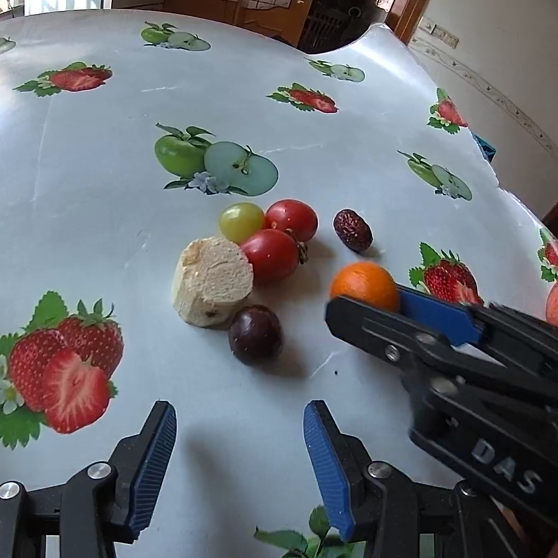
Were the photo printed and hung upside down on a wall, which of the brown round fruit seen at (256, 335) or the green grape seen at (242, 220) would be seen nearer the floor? The green grape
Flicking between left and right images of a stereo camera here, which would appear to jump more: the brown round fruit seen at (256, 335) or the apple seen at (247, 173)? The brown round fruit
